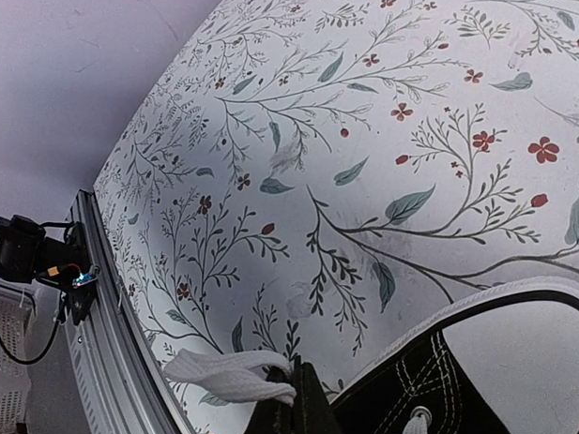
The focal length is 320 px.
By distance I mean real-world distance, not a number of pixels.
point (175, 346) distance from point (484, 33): 33 centimetres
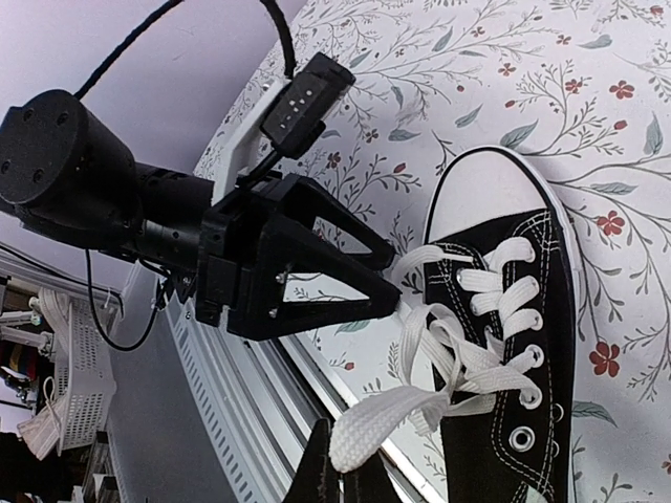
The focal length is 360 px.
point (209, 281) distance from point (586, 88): 26 centimetres
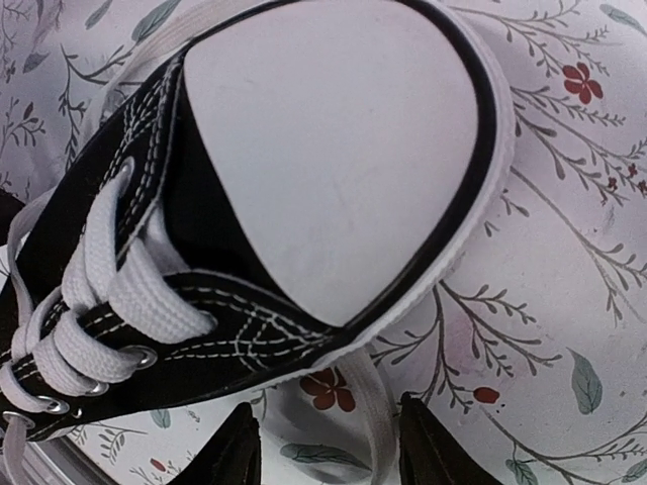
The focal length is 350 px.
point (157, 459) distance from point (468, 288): 14 centimetres
